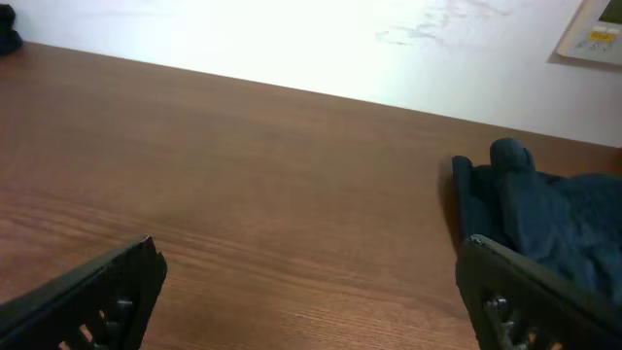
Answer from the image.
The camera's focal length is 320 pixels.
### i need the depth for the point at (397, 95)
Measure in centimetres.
59 centimetres

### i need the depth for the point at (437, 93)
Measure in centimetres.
58 centimetres

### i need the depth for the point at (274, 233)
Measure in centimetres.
32 centimetres

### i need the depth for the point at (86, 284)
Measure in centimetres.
7 centimetres

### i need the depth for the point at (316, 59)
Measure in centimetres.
57 centimetres

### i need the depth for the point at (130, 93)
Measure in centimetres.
51 centimetres

